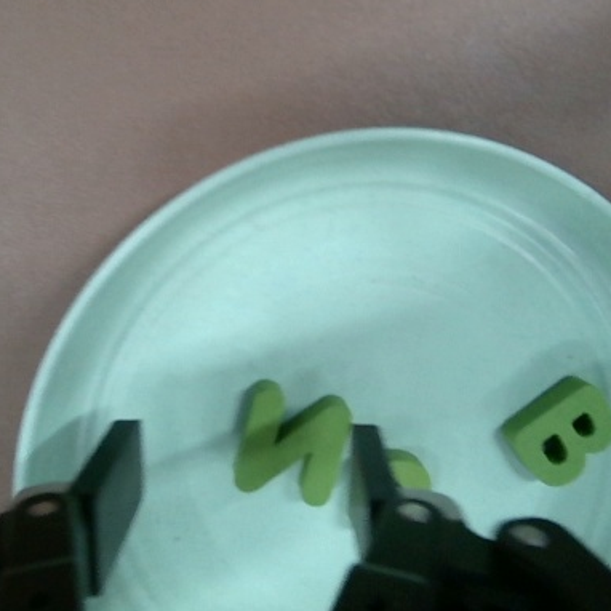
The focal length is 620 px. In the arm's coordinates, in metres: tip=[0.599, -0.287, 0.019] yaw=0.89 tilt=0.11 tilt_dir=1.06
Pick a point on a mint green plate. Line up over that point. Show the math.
Mint green plate: pixel (418, 274)
Spot straight below the gripper: (242, 450)
Offset right in the image ≈ 0.053 m
Offset up in the image ≈ 0.048 m
Image right, in the arm's axes = (cos(yaw), sin(yaw)) = (cos(0.89), sin(0.89)) = (0.629, 0.777)
Image up, in the arm's axes = (-sin(yaw), cos(yaw)) = (-0.777, 0.629)
Move = offset right · image right + offset up · image up = 0.053 · (0.629, 0.777) + 0.048 · (-0.777, 0.629) = (-0.004, 0.071) m
Goal = tip + move = (0.599, -0.287) + (-0.004, 0.071) = (0.595, -0.216) m
Length of the move = √((-0.004)² + 0.071²) = 0.071 m
Lined up to begin with (within 0.02 m)? 0.071 ≥ 0.02, so no
